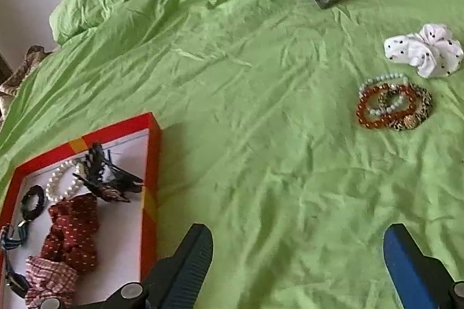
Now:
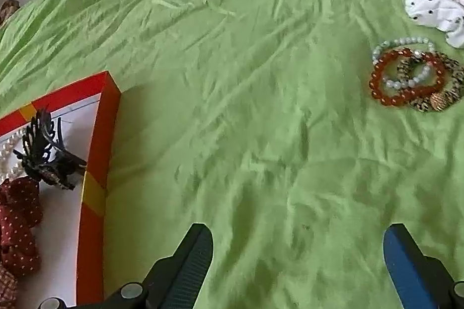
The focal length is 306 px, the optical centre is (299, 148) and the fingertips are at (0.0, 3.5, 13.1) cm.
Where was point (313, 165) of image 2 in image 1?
[317, 174]
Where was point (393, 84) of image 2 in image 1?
[375, 112]
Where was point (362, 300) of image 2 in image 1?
[355, 262]
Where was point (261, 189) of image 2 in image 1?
[280, 193]
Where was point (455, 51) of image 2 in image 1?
[424, 81]
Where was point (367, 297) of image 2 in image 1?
[359, 259]
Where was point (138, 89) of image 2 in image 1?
[177, 126]
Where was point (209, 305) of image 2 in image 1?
[244, 272]
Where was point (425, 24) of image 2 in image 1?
[400, 62]
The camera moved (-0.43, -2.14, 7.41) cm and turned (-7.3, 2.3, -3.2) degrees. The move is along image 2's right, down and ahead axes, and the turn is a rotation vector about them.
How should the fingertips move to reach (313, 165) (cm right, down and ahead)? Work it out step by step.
In image 1: (317, 174)
Lens distortion: small
Corrected for the turn = (317, 174) rotated by (7.3, -2.3, 3.2) degrees = (304, 136)
Parallax in y = 136 - 165 = -29 px
Pixels from centre = 136 - 148 = -12 px
Depth = (focal length * move down - pixels from centre * move ahead) / parallax = (306 * (-2.14) - (-12) * 7.41) / (-29) = (-654.84 - (-88.92)) / (-29) = -565.92 / (-29) = 19.5 cm
Right of the camera = (x - centre x) * depth / focal length = (313 - 299) * 19.5 / 306 = 0.9 cm
Down from the camera = (y - centre y) * depth / focal length = (165 - 148) * 19.5 / 306 = 1.1 cm
From the fingertips = (right, down, depth) - fingertips = (0.9, 1.1, 19.5) - (0.0, 3.5, 13.1) = (0.9, -2.4, 6.4) cm
Would closing now pinch that exact spot? no
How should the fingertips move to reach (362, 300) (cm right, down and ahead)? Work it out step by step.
In image 1: (355, 262)
Lens distortion: too large to triangulate
Depth ~ 14.2 cm
Right of the camera ~ 3.3 cm
Down from the camera ~ 7.9 cm
From the fingertips = (right, down, depth) - fingertips = (3.3, 7.9, 14.2) - (0.0, 3.5, 13.1) = (3.3, 4.4, 1.1) cm
Would closing now pinch that exact spot? no
